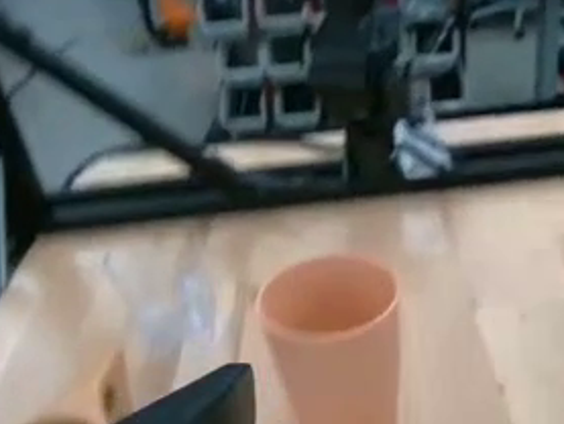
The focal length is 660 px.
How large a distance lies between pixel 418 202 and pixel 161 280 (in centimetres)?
26.8

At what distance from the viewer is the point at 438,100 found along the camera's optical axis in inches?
96.22

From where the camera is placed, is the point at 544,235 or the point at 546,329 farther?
the point at 544,235

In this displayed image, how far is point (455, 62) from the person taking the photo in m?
2.331

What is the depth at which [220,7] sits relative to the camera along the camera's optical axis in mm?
2326

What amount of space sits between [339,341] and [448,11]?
2122 mm

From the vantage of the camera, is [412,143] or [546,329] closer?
[546,329]

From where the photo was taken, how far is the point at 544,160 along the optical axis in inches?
27.17

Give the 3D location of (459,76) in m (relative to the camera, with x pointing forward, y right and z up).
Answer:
(2.379, 0.650, 0.495)

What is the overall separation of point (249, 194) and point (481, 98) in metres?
2.537

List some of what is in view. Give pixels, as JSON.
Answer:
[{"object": "clear glass", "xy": [163, 314]}]

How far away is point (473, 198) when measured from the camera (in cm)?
67.5

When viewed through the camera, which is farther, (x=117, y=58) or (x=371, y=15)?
(x=117, y=58)

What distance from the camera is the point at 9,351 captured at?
0.575 m

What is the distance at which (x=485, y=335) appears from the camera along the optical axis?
19.13 inches

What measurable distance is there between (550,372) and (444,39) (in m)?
1.997

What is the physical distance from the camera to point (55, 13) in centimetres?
519.9

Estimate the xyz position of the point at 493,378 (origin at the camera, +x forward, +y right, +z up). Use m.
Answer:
(0.445, 0.151, -0.118)
